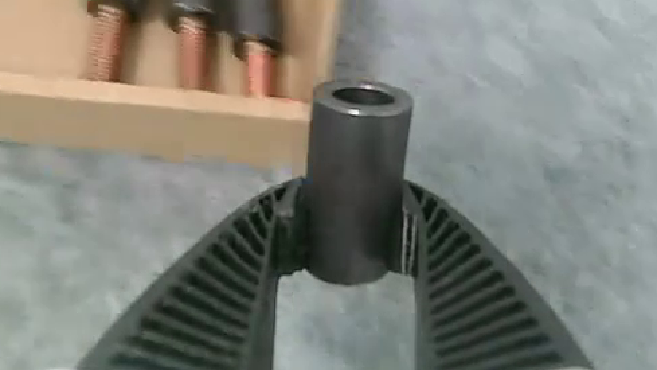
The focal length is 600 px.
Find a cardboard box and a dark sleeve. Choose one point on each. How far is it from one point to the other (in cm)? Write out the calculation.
Cardboard box: pixel (151, 119), depth ≈ 16.7 cm
Dark sleeve: pixel (354, 171), depth ≈ 11.1 cm
Offset across the image ≈ 6.0 cm
Depth offset = 16.7 - 11.1 = 5.6 cm
Distance = √(offset across the image² + depth offset²) = √(6.0² + 5.6²) = 8.2 cm
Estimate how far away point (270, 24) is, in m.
0.205
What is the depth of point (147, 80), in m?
0.202
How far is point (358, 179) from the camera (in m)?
0.112
